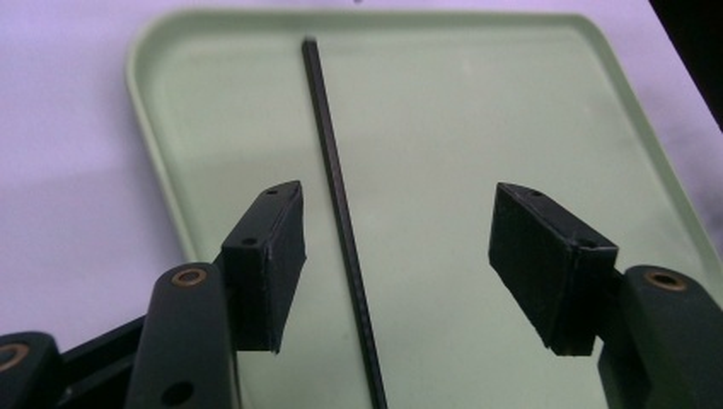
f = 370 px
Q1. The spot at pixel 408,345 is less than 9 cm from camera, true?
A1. no

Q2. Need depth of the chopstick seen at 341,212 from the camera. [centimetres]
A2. Somewhere near 16.0 cm.

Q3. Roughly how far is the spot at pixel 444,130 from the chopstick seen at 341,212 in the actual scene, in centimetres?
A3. Around 8.5 cm, point to point.

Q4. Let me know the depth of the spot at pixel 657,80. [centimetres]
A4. It's 39.4 cm away.

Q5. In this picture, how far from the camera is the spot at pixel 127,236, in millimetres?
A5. It's about 123 mm away.

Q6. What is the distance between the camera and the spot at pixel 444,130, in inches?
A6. Roughly 8.2 in.

